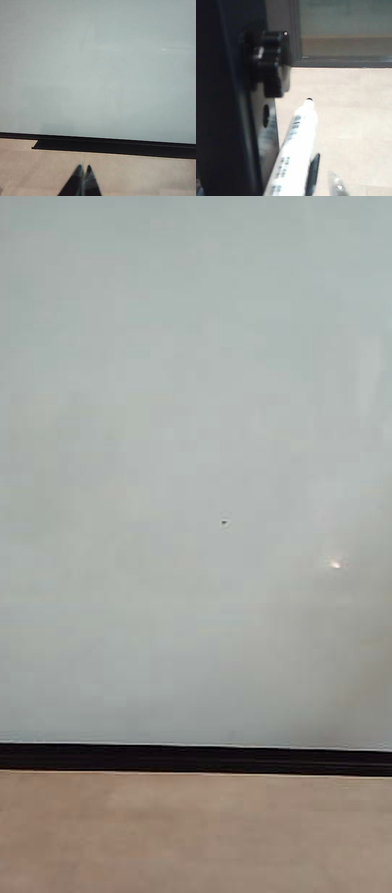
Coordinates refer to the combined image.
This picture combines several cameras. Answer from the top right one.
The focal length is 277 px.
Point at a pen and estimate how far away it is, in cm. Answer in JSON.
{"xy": [289, 171], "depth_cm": 11.6}
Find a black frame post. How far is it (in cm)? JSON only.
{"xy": [199, 76], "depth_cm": 8.4}
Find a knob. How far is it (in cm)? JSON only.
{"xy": [268, 60], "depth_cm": 9.0}
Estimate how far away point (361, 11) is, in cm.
190.4
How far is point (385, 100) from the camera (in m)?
1.813
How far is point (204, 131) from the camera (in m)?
0.094
